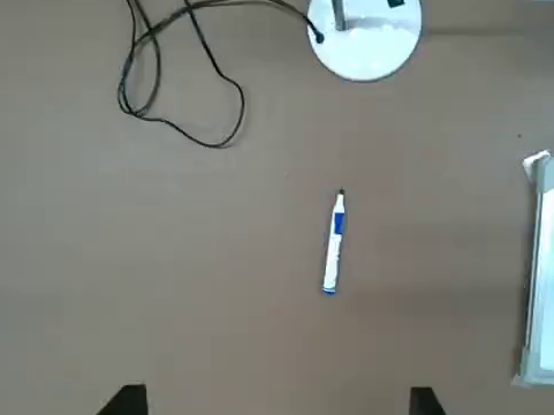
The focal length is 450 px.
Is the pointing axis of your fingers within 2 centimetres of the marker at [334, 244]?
no
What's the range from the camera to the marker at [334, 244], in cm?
58
